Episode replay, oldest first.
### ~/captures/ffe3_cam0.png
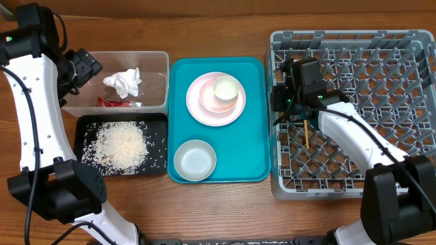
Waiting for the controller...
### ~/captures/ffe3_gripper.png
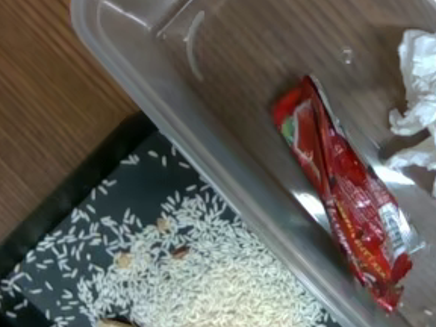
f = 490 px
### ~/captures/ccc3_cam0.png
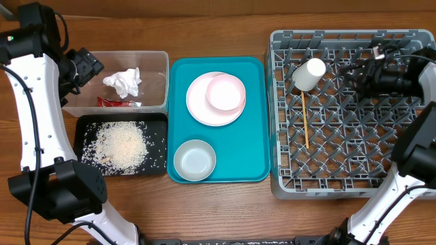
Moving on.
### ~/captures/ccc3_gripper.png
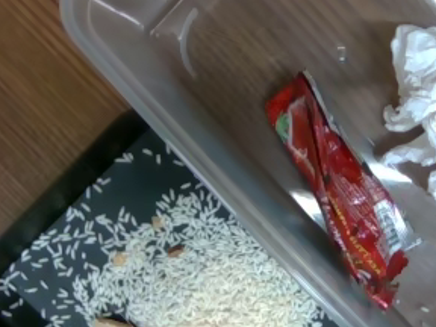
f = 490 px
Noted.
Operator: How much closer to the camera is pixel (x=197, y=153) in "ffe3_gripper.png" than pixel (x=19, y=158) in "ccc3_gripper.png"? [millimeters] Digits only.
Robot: 110
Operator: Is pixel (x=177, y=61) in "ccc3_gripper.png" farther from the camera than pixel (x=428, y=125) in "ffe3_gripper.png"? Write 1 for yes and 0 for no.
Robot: 1
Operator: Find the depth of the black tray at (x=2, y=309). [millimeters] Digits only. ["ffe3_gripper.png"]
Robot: 325
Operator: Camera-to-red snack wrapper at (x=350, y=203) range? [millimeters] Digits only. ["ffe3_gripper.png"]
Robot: 268
